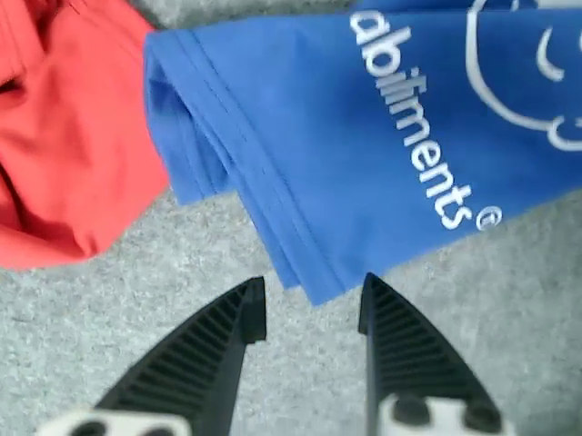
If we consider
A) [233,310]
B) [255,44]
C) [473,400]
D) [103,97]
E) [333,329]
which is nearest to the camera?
[473,400]

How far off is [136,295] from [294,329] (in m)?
0.093

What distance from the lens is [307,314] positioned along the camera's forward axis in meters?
0.229

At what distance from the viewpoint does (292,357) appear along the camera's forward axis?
23.7 centimetres

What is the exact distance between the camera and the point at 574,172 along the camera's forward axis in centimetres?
18.4

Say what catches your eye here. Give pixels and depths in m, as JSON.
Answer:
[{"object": "crumpled red shirt", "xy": [64, 136], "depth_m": 0.200}]

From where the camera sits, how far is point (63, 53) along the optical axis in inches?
7.46

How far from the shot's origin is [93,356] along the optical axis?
24.9cm

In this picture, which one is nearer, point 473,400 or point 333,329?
point 473,400

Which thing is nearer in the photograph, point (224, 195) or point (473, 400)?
point (473, 400)

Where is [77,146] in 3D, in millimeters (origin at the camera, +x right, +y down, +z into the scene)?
(-104, -36, 202)

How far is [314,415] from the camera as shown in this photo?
24.5 cm

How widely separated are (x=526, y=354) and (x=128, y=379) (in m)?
0.216

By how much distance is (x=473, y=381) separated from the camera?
84 millimetres

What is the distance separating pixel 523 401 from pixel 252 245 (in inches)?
6.86

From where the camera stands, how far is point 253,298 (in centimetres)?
12.1

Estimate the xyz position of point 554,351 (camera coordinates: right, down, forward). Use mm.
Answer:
(143, 71, 221)

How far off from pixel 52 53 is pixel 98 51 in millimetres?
21
